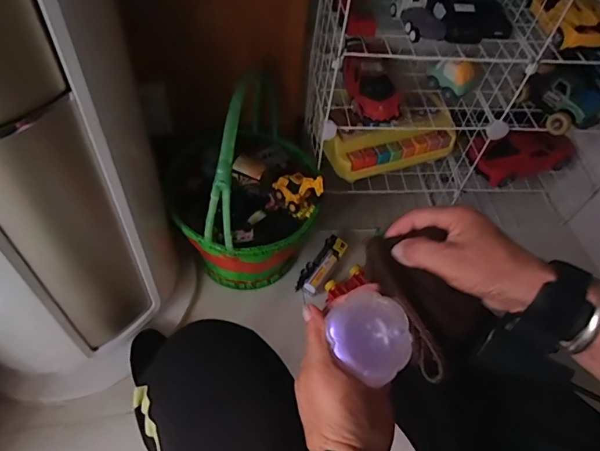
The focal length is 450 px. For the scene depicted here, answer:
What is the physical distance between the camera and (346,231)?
0.979 metres

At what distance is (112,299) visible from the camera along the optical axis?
2.435ft

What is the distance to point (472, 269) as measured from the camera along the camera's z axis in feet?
1.079

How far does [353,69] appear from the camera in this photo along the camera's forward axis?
2.555ft

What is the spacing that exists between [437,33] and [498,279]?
1.509 feet

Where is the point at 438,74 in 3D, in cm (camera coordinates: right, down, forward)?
(25.0, -27.1, 80.7)

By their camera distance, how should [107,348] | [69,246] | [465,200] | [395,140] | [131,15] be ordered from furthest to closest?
[465,200] → [395,140] → [107,348] → [131,15] → [69,246]

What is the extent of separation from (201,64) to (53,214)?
13.83 inches

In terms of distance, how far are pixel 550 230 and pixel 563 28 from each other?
0.541 metres

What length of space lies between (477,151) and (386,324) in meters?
0.638

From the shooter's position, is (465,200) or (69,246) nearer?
(69,246)

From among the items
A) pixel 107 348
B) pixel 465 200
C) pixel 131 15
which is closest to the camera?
pixel 131 15

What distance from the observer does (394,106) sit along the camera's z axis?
738 millimetres

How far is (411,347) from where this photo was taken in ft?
1.073

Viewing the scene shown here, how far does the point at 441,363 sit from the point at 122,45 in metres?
0.471

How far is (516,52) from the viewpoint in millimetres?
699

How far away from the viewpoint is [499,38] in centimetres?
68.8

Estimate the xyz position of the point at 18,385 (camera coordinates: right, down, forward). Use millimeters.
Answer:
(-462, 262, 735)

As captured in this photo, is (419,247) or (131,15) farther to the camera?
(131,15)

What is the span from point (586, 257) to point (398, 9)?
0.756m

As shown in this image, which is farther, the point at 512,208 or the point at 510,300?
the point at 512,208

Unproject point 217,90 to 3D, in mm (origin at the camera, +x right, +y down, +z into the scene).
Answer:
(-144, -234, 782)

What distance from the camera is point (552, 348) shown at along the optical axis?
0.331 meters
